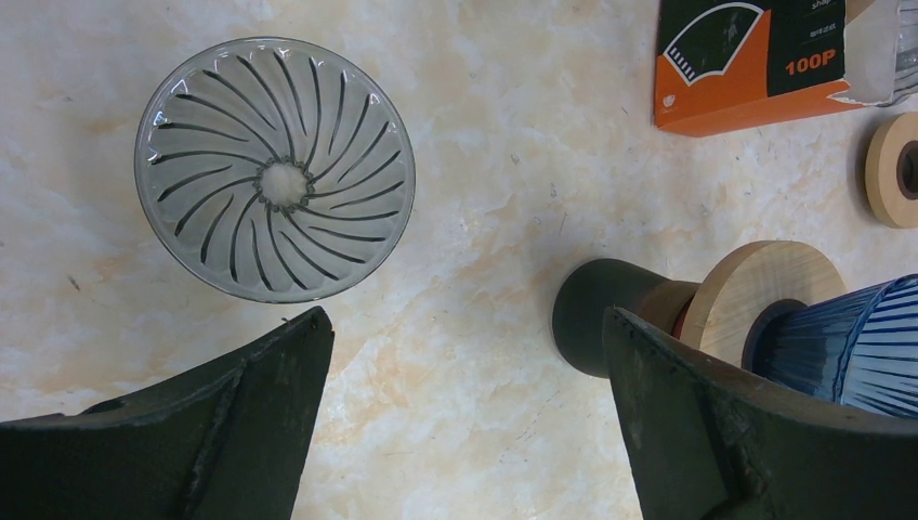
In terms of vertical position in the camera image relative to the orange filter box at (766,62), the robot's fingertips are further down.
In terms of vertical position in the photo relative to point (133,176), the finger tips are further down.
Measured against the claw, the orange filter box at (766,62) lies right.
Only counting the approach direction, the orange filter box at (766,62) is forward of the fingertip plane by 20 cm.
